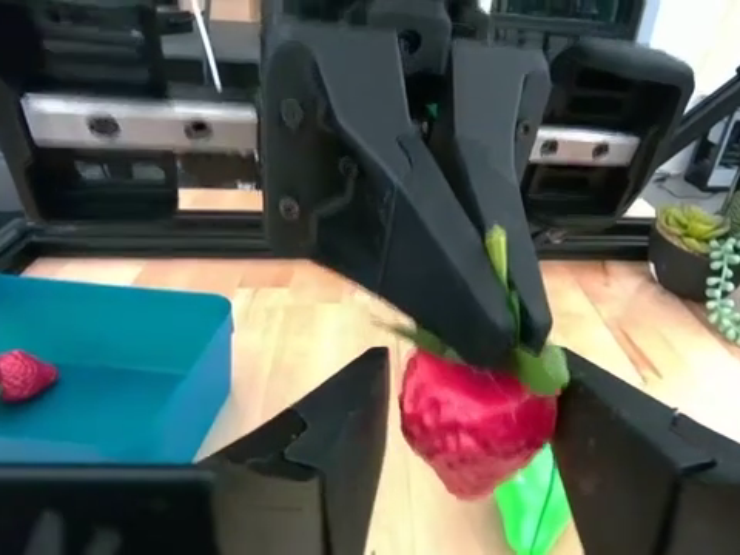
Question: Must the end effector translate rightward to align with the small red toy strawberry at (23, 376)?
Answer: no

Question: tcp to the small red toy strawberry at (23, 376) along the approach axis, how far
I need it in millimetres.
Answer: ~176 millimeters

